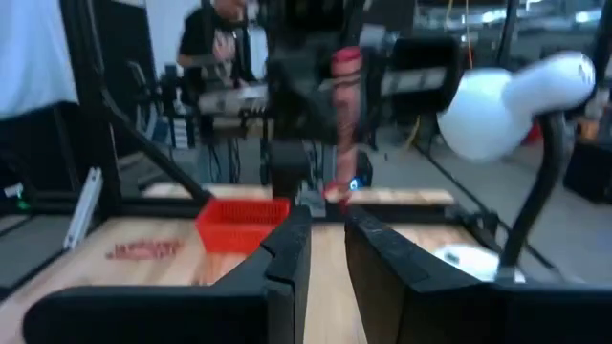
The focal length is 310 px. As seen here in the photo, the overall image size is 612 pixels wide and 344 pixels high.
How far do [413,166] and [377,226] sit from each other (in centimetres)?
373.2

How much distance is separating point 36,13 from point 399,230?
2861 mm

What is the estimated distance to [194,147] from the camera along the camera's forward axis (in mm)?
1867

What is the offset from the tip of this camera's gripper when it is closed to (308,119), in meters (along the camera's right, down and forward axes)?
(-0.008, -0.047, 0.070)

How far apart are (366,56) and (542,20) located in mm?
5719

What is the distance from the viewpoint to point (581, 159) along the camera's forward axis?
2.951m

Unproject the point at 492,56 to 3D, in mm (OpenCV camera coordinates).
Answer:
(2806, -1663, 4584)

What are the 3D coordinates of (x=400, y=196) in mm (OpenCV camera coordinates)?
(239, 68, 774)

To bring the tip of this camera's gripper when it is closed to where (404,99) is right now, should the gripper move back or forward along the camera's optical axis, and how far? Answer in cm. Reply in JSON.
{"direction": "forward", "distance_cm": 12.1}

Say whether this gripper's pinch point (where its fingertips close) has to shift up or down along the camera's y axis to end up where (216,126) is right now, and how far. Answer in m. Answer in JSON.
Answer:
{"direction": "up", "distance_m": 0.049}

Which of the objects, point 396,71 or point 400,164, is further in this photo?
point 400,164

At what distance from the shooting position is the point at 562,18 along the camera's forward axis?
4321 millimetres

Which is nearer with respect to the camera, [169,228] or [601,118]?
[169,228]

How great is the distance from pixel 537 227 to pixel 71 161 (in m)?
3.824

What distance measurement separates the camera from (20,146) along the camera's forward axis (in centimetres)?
212.4

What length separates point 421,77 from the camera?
21.8 cm

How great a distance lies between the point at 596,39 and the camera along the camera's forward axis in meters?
4.285

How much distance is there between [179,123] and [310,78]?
1803 millimetres

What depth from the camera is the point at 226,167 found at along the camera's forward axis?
1826 millimetres

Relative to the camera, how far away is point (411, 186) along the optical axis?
3021mm

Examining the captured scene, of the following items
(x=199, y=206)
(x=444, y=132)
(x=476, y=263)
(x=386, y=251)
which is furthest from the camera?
(x=199, y=206)

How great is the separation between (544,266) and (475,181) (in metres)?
1.398

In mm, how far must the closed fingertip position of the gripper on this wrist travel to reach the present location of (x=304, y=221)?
22

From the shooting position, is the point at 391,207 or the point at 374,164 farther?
the point at 374,164

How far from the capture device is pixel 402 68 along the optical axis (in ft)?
0.715

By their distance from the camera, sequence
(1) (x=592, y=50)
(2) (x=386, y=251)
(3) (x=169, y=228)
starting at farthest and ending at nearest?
(1) (x=592, y=50), (3) (x=169, y=228), (2) (x=386, y=251)

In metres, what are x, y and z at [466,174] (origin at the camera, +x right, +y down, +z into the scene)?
(1.806, 0.061, 3.454)
